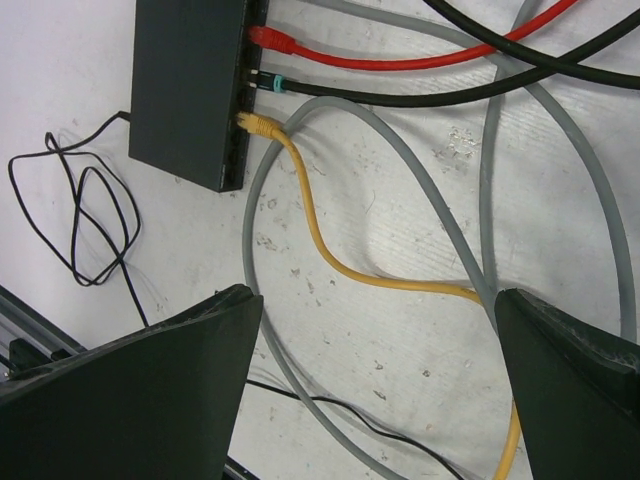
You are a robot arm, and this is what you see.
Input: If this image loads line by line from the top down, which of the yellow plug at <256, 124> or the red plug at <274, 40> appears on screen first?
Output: the red plug
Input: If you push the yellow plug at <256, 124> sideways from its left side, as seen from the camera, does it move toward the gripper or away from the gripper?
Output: toward the gripper
